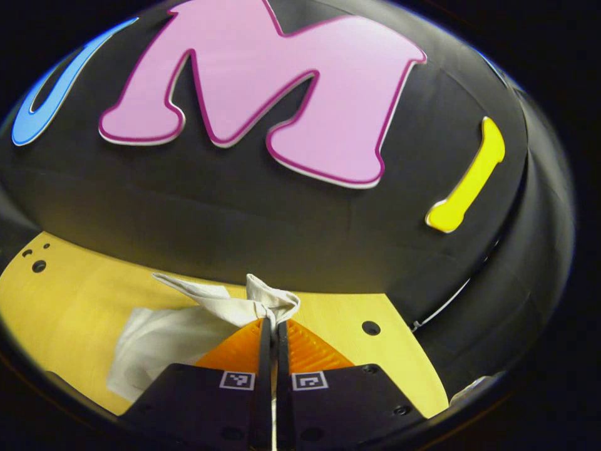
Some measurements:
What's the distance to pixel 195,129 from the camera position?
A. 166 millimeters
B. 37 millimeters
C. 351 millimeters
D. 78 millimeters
A. 166 millimeters
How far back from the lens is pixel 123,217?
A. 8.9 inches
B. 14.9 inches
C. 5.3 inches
A. 8.9 inches
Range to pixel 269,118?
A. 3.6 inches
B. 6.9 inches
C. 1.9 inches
B. 6.9 inches
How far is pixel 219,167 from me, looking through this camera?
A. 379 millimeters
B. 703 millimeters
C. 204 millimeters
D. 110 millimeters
C. 204 millimeters
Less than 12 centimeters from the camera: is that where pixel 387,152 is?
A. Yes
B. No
B. No
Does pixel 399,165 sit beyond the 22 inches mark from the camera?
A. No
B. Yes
A. No
